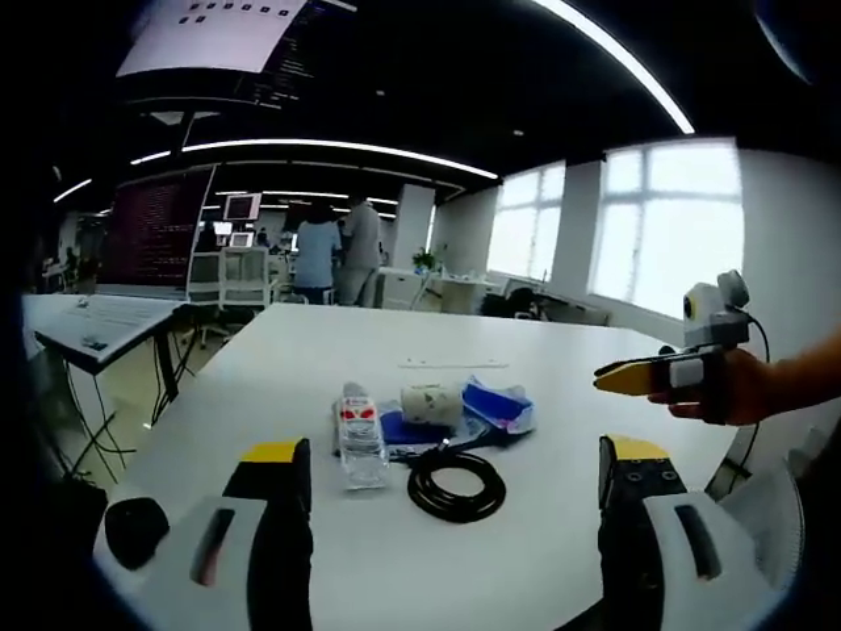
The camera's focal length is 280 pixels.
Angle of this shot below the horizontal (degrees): 12
